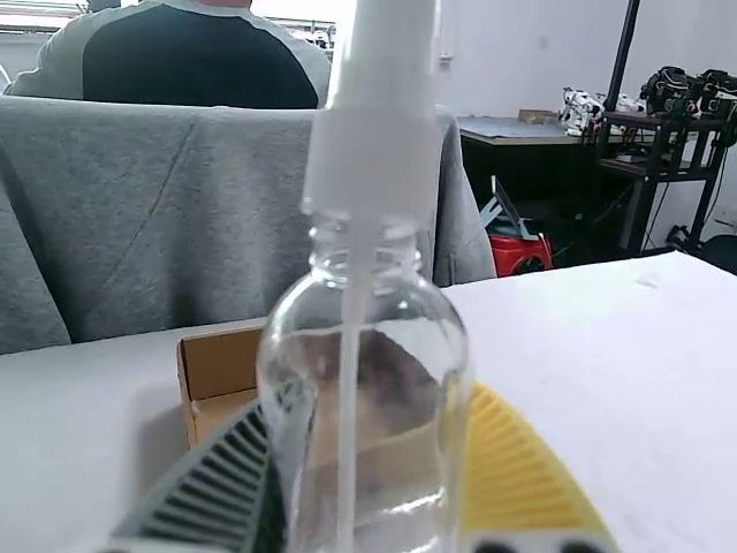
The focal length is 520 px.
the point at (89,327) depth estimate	510 millimetres.
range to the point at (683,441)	355 millimetres.
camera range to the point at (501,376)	429 millimetres.
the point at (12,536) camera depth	297 millimetres.
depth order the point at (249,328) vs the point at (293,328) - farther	The point at (249,328).
